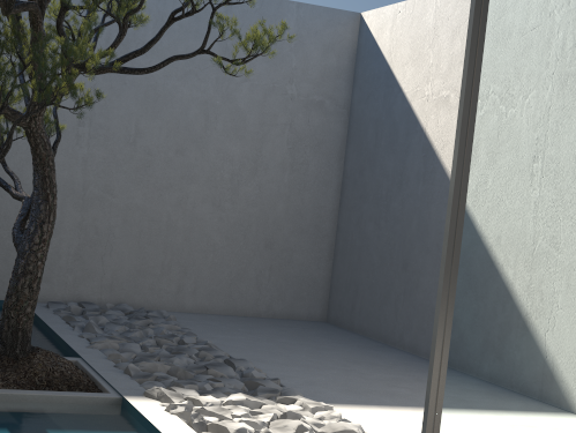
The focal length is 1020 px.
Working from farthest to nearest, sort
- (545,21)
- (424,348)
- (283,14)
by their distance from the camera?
1. (283,14)
2. (424,348)
3. (545,21)

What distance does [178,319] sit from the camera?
8.13 m

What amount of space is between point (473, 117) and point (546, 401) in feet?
2.68

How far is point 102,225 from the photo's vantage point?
8290mm

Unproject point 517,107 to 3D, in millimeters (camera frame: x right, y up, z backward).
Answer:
(611, 290, -2788)

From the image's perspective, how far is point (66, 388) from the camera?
16.6ft

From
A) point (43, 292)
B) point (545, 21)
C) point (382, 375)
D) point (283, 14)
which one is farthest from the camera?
point (283, 14)

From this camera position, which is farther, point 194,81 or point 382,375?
point 194,81

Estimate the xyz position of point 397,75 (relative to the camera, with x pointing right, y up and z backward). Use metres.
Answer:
(0.88, 1.14, -8.38)

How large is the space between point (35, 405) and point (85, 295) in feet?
11.6

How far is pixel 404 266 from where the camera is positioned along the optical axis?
8.00 metres

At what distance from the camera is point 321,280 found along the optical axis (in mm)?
9103

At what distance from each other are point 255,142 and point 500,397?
6118 mm

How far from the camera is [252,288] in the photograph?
348 inches

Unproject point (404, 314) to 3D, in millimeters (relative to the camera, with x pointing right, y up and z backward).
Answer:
(886, -752, -7931)

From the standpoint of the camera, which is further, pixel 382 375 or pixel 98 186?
pixel 98 186

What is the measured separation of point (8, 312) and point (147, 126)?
11.6 ft

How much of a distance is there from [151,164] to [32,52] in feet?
11.3

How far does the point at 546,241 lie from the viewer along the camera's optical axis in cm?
285

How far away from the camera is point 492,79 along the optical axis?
108 inches

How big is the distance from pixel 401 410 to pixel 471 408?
280 centimetres

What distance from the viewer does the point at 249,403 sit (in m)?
5.11

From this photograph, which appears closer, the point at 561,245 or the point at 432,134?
the point at 561,245
